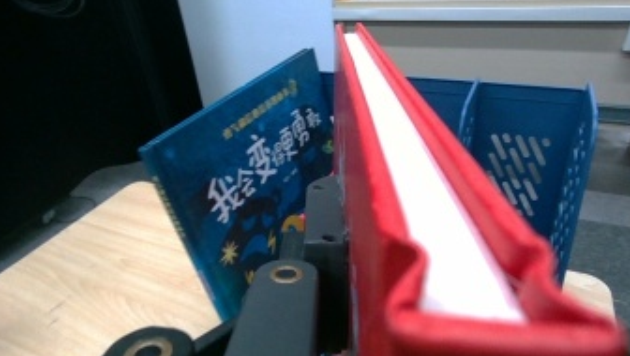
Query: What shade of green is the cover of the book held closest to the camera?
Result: It's red, not green.
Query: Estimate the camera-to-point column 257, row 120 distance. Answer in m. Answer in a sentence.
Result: From where the picture was taken, point column 257, row 120 is about 0.328 m away.
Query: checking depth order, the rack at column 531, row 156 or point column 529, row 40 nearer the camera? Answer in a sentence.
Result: Of the rack at column 531, row 156 and point column 529, row 40, the lower depth value goes to the rack at column 531, row 156.
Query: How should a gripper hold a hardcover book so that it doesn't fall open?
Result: Grip it firmly across both covers, keeping them pressed together.
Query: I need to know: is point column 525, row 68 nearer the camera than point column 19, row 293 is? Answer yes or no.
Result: no
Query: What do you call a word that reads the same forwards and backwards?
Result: A palindrome
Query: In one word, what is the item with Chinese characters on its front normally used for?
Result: Reading
